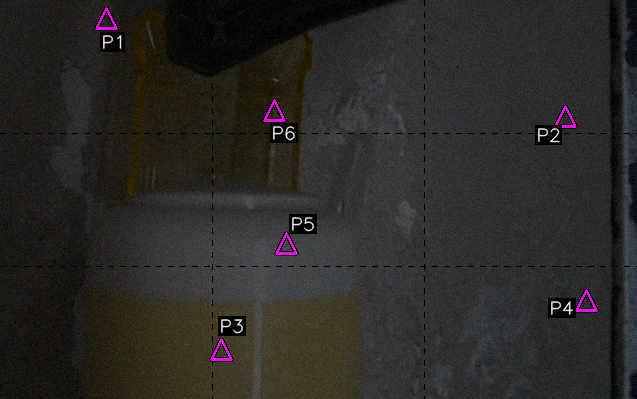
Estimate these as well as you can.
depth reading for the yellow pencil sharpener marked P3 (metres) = 0.063
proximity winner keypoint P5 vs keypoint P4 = keypoint P5
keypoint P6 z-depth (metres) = 0.144
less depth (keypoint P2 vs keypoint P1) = keypoint P1
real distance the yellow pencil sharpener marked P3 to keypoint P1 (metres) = 0.119
